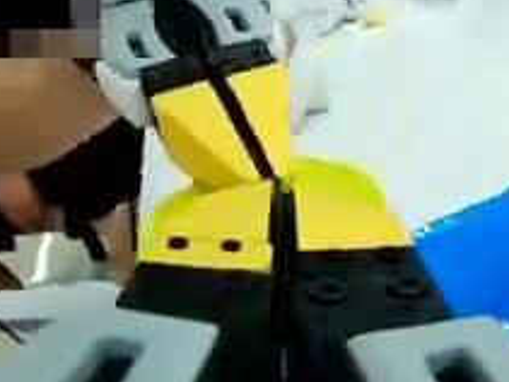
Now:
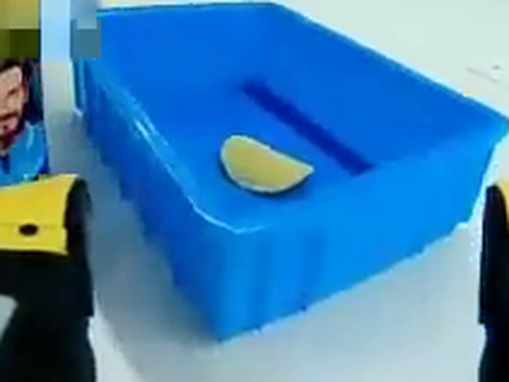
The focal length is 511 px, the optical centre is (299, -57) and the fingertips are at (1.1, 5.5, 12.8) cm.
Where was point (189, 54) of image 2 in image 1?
out of view
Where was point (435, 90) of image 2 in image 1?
out of view
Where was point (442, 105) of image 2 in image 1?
out of view
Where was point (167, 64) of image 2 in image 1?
[495, 251]
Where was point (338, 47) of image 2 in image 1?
out of view
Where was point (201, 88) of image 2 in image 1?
out of view
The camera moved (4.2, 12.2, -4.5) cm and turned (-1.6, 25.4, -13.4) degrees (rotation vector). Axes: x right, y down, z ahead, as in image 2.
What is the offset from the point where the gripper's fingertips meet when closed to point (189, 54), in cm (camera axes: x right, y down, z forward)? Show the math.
Match in image 1: out of view, so can't triangulate
Depth ≈ 36.3 cm
Right of the camera ≈ -8.1 cm
Down from the camera ≈ 8.1 cm
From the fingertips = (right, down, depth) − fingertips = (-8.1, 8.1, 36.3) − (1.1, 5.5, 12.8) = (-9.2, 2.6, 23.5) cm
Between the fingers? no
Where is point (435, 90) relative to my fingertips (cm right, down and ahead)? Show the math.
Match in image 1: out of view, so can't triangulate
Depth ≈ 26.8 cm
Right of the camera ≈ 7.5 cm
Down from the camera ≈ 8.1 cm
From the fingertips = (right, down, depth) − fingertips = (7.5, 8.1, 26.8) − (1.1, 5.5, 12.8) = (6.4, 2.6, 14.0) cm
Between the fingers? no
